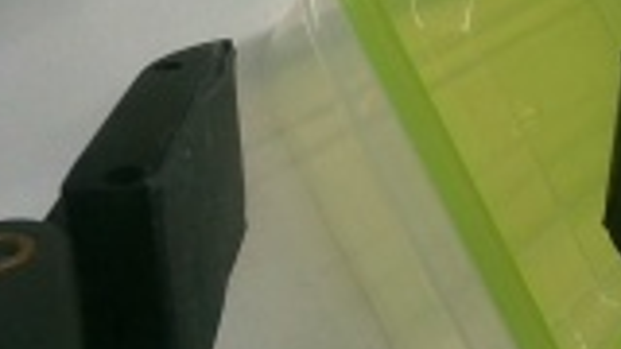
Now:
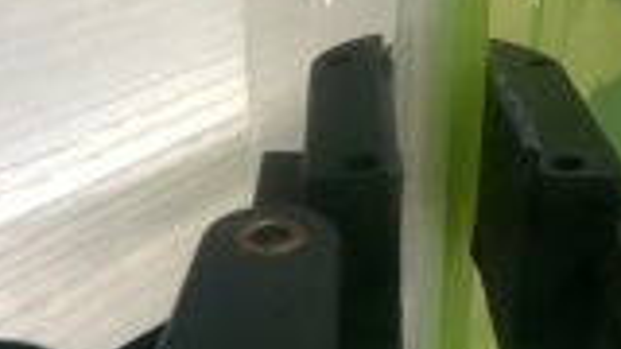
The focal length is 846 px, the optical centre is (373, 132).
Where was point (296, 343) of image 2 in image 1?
on the gripper
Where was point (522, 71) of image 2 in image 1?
on the gripper
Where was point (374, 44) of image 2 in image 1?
moved
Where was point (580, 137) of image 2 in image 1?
on the gripper
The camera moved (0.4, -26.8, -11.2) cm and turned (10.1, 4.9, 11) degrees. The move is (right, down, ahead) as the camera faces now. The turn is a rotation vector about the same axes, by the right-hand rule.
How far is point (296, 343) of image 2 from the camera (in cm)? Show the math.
Same point in image 1: it moves with the camera, so can't triangulate
Depth: about 6.1 cm
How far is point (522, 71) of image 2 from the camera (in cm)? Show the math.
Same point in image 1: it moves with the camera, so can't triangulate
Depth: about 10.3 cm
